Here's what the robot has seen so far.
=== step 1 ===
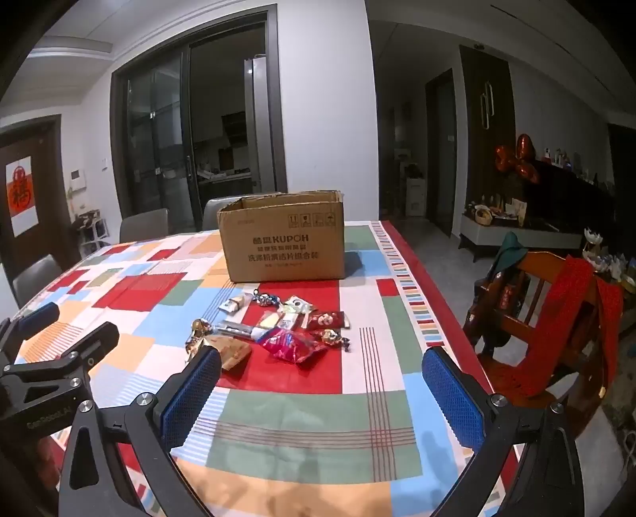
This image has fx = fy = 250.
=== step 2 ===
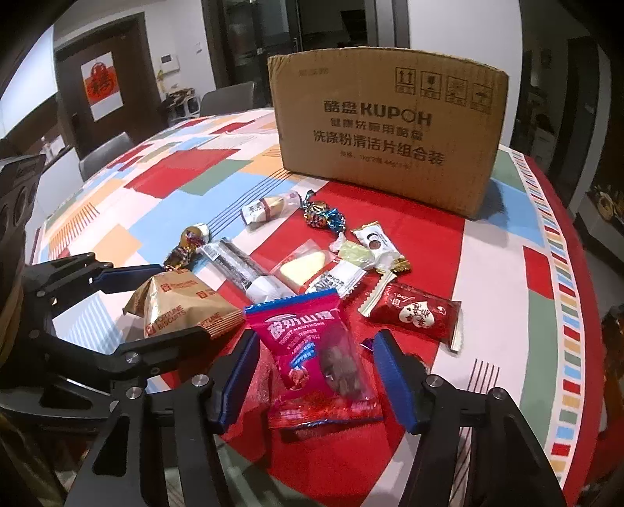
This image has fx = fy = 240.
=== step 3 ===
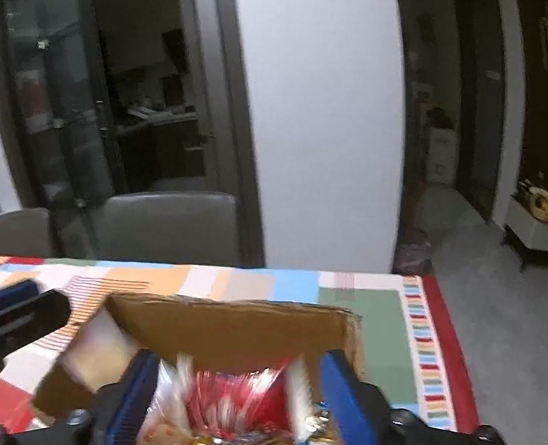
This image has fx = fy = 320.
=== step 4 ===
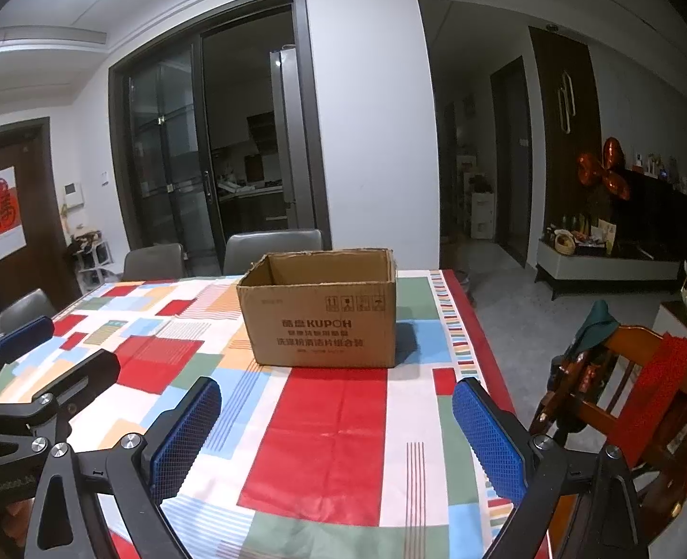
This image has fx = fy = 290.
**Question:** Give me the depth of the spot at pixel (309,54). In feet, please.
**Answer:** 4.0 ft.

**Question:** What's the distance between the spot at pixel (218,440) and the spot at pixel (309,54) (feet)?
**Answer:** 5.5 ft.

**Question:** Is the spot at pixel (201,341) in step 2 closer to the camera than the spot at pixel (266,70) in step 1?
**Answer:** Yes.

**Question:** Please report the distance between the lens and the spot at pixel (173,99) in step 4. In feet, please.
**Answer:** 4.8 ft.

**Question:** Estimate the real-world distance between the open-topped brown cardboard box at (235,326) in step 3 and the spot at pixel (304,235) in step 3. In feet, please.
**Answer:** 3.8 ft.

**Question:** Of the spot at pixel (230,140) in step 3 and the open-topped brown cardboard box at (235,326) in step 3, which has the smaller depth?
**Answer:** The open-topped brown cardboard box at (235,326) in step 3.

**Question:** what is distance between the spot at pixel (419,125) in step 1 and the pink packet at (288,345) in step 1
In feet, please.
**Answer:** 13.0 ft.

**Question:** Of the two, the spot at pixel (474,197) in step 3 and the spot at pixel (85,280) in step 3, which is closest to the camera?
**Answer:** The spot at pixel (85,280) in step 3.

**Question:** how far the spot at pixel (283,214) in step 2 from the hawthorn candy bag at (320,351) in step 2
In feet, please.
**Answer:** 0.5 ft.

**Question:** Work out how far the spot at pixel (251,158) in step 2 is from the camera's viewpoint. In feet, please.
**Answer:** 1.1 ft.

